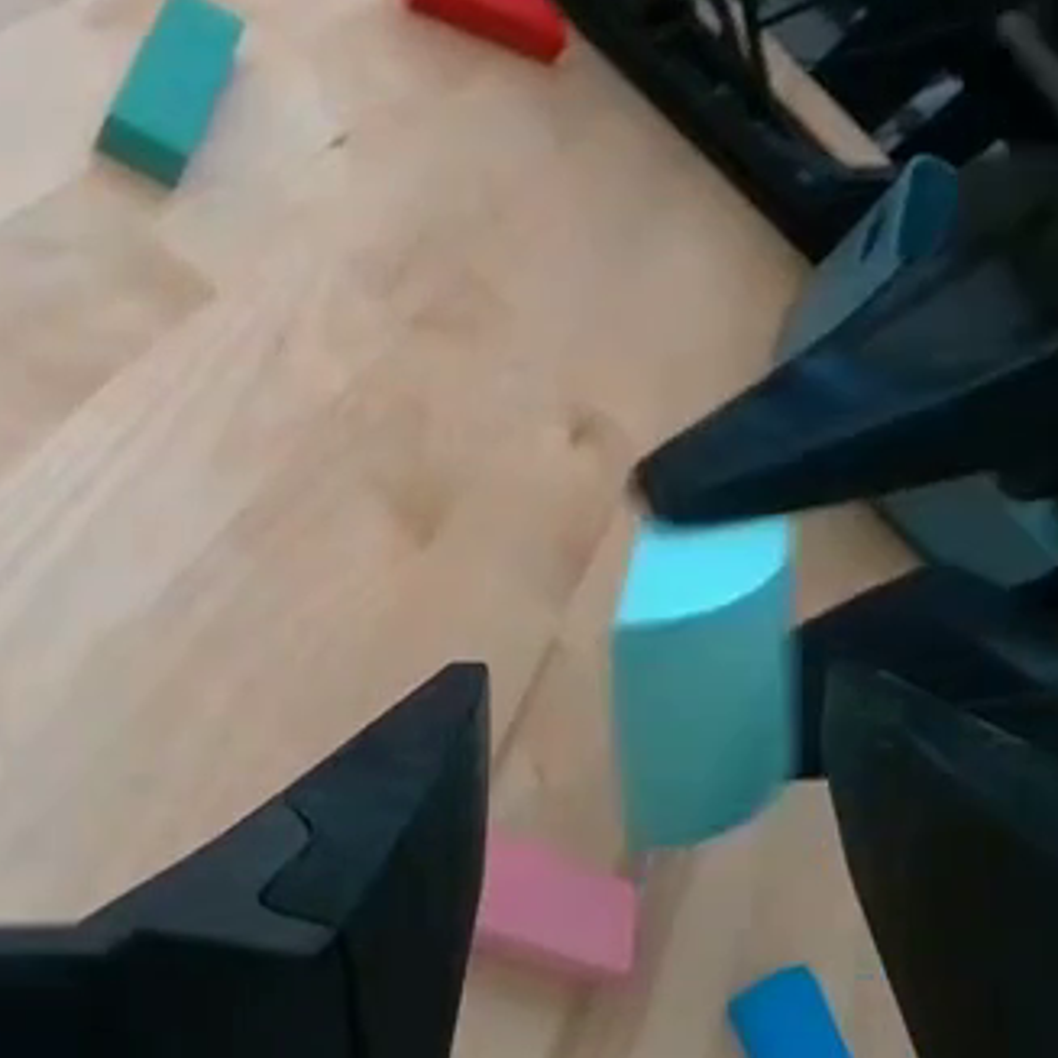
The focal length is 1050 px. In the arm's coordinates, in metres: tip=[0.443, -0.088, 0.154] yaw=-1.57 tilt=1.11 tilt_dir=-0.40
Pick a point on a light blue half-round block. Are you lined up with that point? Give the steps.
Light blue half-round block: at (706, 609)
Where the gripper would land if it went straight down: (648, 720)
Error right in the picture ≈ -0.001 m
Error up in the picture ≈ 0.008 m
Picture right, in the arm's axes = (cos(yaw), sin(yaw)) = (cos(-1.57), sin(-1.57)) = (0.001, -1.000)
Picture up, in the arm's axes = (-sin(yaw), cos(yaw)) = (1.000, 0.001)
Move = error right × picture right + error up × picture up = -0.001 × (0.001, -1.000) + 0.008 × (1.000, 0.001) = (0.008, 0.001) m
Target = tip + move = (0.443, -0.088) + (0.008, 0.001) = (0.451, -0.087) m
Distance to move = √(0.008² + 0.001²) = 0.008 m
Lined up (within 0.02 m)? 0.008 < 0.02, so yes
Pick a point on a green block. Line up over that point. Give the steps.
Green block: at (160, 118)
Where the gripper would land if it went straight down: (648, 720)
Error right in the picture ≈ -0.052 m
Error up in the picture ≈ 0.227 m
Picture right, in the arm's axes = (cos(yaw), sin(yaw)) = (cos(-1.57), sin(-1.57)) = (0.001, -1.000)
Picture up, in the arm's axes = (-sin(yaw), cos(yaw)) = (1.000, 0.001)
Move = error right × picture right + error up × picture up = -0.052 × (0.001, -1.000) + 0.227 × (1.000, 0.001) = (0.227, 0.052) m
Target = tip + move = (0.443, -0.088) + (0.227, 0.052) = (0.670, -0.036) m
Distance to move = √(0.227² + 0.052²) = 0.233 m
Lined up before the move (within 0.02 m)? 0.233 ≥ 0.02, so no
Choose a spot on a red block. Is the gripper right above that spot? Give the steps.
Red block: at (473, 11)
Where the gripper would land if it went straight down: (648, 720)
Error right in the picture ≈ 0.044 m (measured parallel to the ground, though from here the point appears left of the landing spot)
Error up in the picture ≈ 0.383 m
Picture right, in the arm's axes = (cos(yaw), sin(yaw)) = (cos(-1.57), sin(-1.57)) = (0.001, -1.000)
Picture up, in the arm's axes = (-sin(yaw), cos(yaw)) = (1.000, 0.001)
Move = error right × picture right + error up × picture up = 0.044 × (0.001, -1.000) + 0.383 × (1.000, 0.001) = (0.383, -0.044) m
Target = tip + move = (0.443, -0.088) + (0.383, -0.044) = (0.826, -0.132) m
Distance to move = √(0.383² + (-0.044)²) = 0.386 m
Lined up (within 0.02 m)? 0.386 ≥ 0.02, so no
